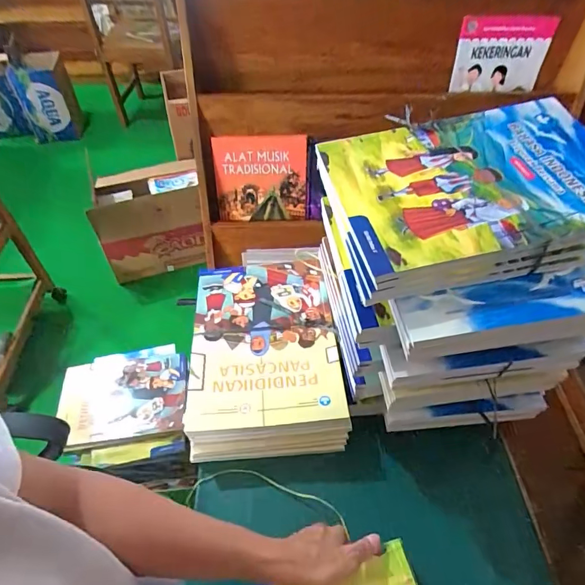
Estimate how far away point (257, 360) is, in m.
0.608
